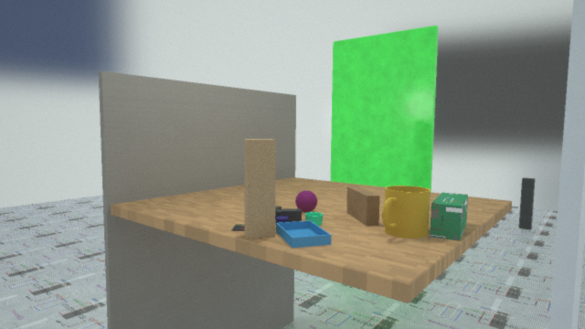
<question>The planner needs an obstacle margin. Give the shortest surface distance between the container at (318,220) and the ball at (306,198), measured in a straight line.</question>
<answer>76 millimeters</answer>
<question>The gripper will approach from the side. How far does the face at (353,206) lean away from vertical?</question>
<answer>0°</answer>
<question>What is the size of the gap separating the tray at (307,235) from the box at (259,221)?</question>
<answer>11 millimeters</answer>
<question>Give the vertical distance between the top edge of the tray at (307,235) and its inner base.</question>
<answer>16 millimeters</answer>
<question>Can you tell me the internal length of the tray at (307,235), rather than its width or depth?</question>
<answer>108 millimeters</answer>
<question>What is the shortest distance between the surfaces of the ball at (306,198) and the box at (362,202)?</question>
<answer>76 millimeters</answer>
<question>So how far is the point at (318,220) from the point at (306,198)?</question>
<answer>120 millimeters</answer>
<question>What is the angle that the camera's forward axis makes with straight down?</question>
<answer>85°</answer>
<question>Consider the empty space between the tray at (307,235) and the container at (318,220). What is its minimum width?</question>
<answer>28 millimeters</answer>
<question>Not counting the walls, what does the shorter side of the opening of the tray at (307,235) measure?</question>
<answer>71 millimeters</answer>
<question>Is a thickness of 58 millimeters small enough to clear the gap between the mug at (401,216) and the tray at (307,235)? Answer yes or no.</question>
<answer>Yes</answer>
